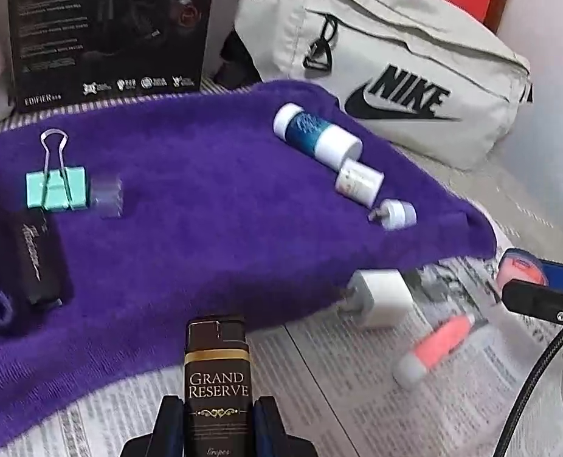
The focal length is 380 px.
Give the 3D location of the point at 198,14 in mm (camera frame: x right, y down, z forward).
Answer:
(-76, -239, 355)

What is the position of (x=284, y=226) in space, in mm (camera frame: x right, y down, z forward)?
(2, -1, 252)

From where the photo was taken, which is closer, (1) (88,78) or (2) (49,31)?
(2) (49,31)

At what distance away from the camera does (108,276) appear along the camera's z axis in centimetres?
18.5

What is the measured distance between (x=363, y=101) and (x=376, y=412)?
1.073ft

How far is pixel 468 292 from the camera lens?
26.3cm

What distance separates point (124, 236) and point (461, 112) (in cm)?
39.1

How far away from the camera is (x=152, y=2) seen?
320 millimetres

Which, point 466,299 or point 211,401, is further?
point 466,299

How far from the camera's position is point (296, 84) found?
378mm

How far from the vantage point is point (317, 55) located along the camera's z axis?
369mm

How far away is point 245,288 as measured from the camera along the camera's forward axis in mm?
163

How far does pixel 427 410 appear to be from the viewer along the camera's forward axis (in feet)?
0.575

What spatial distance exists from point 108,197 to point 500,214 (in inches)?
16.20

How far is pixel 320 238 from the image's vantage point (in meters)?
0.251

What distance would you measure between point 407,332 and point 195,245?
13.9 cm

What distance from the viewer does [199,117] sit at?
0.319 m

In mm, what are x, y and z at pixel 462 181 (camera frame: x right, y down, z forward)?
(226, -68, 427)

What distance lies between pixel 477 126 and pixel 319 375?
38.6 cm

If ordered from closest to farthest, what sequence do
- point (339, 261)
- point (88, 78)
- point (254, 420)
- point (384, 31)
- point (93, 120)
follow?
1. point (254, 420)
2. point (339, 261)
3. point (93, 120)
4. point (88, 78)
5. point (384, 31)

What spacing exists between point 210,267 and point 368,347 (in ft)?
0.329

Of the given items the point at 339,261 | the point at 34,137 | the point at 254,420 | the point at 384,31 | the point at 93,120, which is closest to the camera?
the point at 254,420

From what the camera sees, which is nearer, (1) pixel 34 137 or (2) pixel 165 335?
(2) pixel 165 335
